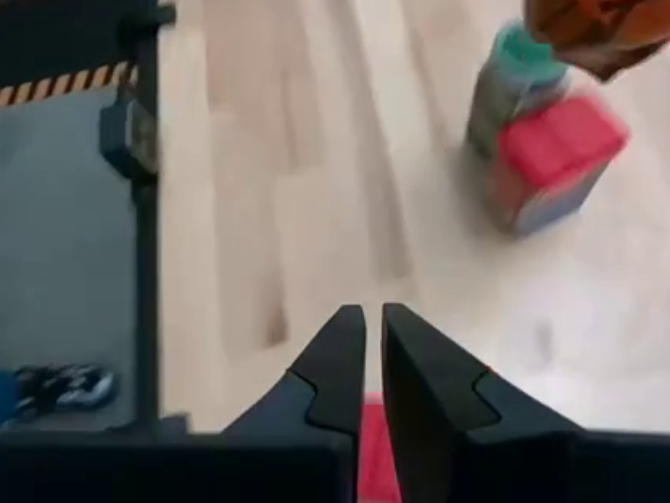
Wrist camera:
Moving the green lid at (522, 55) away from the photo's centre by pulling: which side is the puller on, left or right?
right
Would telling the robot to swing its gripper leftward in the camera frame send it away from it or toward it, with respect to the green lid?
away from it
